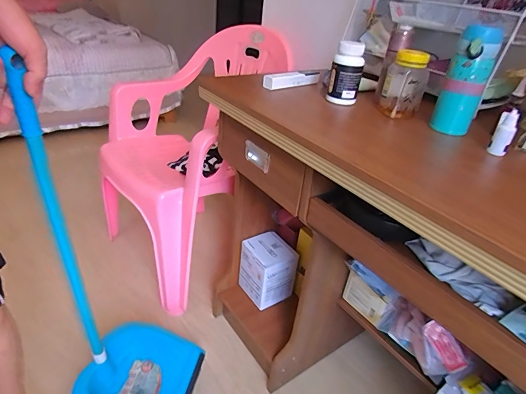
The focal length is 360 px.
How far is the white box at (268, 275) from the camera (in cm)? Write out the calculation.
Opposite edges: (268, 231), (268, 308)
Real size ≈ 22.7 cm
Size in the image = 308 − 231 = 77 px
Distance = focal length × real size / size in the image = 360 × 22.7 / 77 = 106.1 cm
